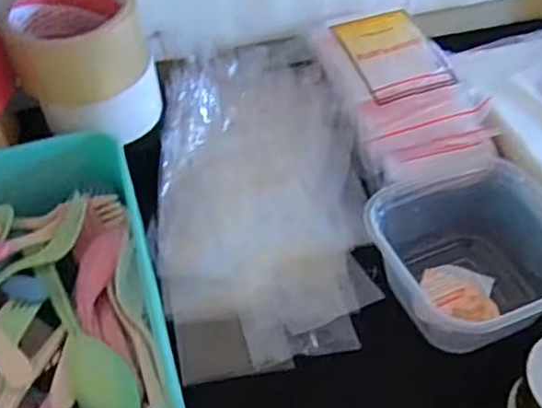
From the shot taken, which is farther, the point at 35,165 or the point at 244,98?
the point at 244,98

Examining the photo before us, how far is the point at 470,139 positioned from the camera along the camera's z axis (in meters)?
0.50

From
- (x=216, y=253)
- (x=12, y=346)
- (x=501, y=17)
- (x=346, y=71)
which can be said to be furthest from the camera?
(x=501, y=17)

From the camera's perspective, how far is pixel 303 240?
0.47 meters

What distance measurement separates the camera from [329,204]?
1.614 ft

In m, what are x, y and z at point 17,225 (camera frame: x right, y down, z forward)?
(-0.174, 0.015, 0.441)

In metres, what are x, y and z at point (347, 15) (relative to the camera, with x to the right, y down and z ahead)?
(0.070, -0.174, 0.600)

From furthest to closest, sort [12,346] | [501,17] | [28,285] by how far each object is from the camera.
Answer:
[501,17] → [28,285] → [12,346]

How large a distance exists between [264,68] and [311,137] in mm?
83

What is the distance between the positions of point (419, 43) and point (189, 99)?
0.19m

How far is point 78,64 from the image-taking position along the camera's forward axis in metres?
0.45

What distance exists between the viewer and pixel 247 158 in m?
0.51

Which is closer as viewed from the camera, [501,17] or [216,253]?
[216,253]

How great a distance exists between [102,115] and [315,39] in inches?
7.83

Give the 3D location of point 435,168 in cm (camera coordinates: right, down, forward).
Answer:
(12.1, -2.6, 47.8)

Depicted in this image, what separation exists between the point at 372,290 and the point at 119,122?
219mm

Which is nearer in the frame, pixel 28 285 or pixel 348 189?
pixel 28 285

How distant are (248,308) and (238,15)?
276 millimetres

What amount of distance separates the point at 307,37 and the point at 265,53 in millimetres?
39

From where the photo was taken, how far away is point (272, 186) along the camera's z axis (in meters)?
0.50

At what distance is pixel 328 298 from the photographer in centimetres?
43.8

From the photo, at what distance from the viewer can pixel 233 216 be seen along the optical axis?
1.590 ft

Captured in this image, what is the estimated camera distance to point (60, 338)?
385 millimetres
